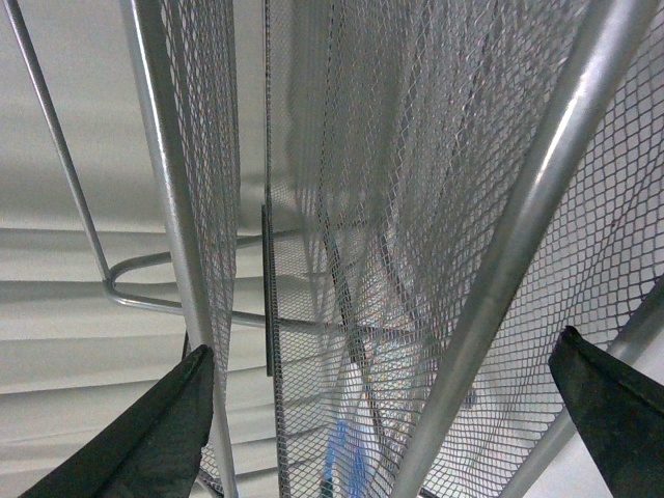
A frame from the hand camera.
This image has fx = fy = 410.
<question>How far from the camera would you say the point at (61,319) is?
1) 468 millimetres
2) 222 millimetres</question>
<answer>1</answer>
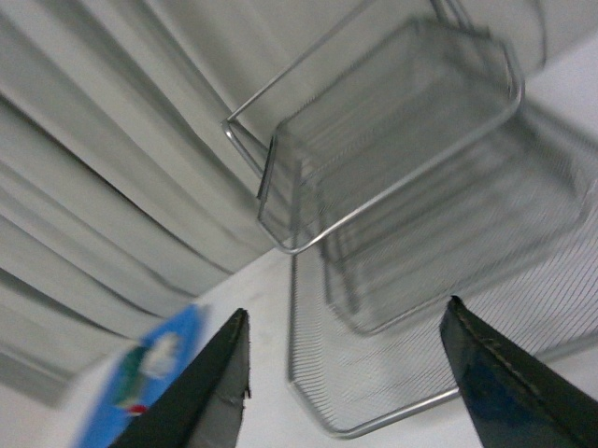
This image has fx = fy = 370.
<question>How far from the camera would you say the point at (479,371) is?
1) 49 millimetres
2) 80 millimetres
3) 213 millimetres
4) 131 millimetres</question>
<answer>2</answer>
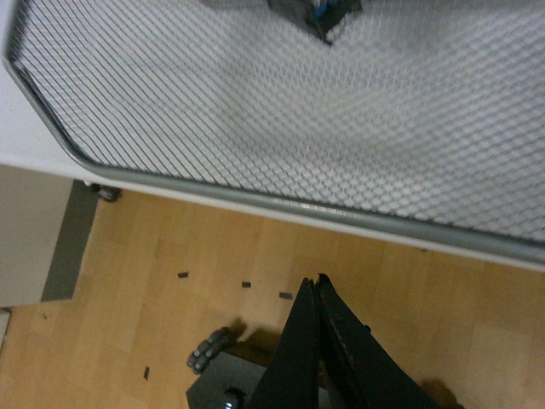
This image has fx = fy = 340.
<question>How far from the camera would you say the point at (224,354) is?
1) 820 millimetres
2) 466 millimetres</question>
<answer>1</answer>
